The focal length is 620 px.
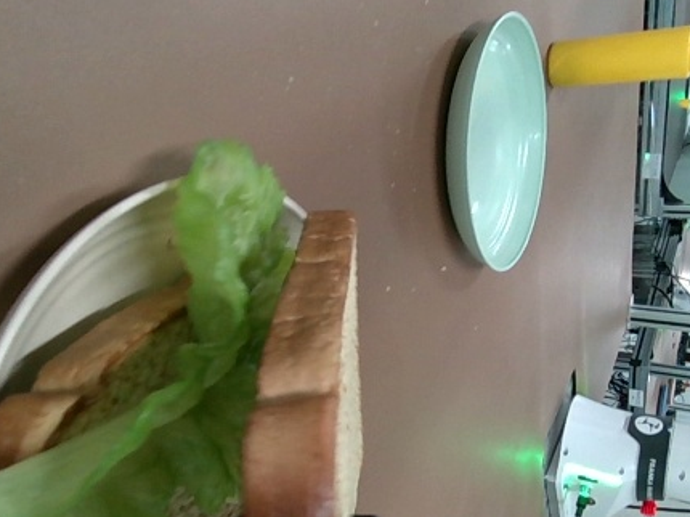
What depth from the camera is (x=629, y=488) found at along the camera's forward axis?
0.848 metres

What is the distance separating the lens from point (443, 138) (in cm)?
46.6

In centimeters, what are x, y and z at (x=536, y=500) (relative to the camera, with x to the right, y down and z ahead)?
(27.0, 33.9, 84.4)

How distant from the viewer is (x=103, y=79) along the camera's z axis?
21.9cm

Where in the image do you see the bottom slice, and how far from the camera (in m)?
(92, 365), 0.183 m

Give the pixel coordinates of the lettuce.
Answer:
(156, 437)

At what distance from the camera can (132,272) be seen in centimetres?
22.4

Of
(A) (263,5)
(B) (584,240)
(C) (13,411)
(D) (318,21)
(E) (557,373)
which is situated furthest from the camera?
(B) (584,240)

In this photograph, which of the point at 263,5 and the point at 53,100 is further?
the point at 263,5

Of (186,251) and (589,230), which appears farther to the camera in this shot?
(589,230)

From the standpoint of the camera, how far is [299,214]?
277mm

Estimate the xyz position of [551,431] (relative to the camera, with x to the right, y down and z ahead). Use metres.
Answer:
(0.299, 0.250, 0.878)

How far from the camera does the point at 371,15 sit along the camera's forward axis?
36.9 cm

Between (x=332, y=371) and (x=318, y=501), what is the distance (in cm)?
2.6

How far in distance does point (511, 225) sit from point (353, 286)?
0.406 m

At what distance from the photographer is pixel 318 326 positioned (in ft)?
0.463

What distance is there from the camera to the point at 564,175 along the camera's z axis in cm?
81.1

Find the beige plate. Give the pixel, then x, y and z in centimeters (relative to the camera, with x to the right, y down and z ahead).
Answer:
[71,284], at (-8.9, 0.9, 20.2)

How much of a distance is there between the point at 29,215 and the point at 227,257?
63mm

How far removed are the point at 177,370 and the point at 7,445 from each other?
5.3 centimetres
